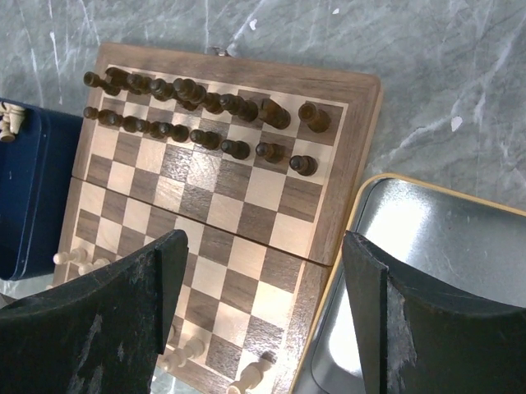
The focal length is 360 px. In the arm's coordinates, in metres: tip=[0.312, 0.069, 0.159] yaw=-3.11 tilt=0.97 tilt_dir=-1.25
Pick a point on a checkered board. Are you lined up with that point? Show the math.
Checkered board: at (248, 196)
Where the gripper would land if lowered straight down: (336, 227)
Offset right in the picture ≈ -0.072 m
Offset up in the picture ≈ 0.023 m
Picture right, in the arm's axes = (cos(yaw), sin(yaw)) = (cos(-3.11), sin(-3.11)) = (-1.000, -0.032)
Picture up, in the arm's axes = (-sin(yaw), cos(yaw)) = (0.032, -1.000)
Move = offset right × picture right + offset up × picture up = -0.072 × (-1.000, -0.032) + 0.023 × (0.032, -1.000) = (0.073, -0.021) m
New position = tip + move = (0.312, 0.069) + (0.073, -0.021) = (0.385, 0.048) m
Length of the move = √(0.073² + (-0.021)²) = 0.076 m
Lined up (within 0.02 m)? 0.076 ≥ 0.02, so no
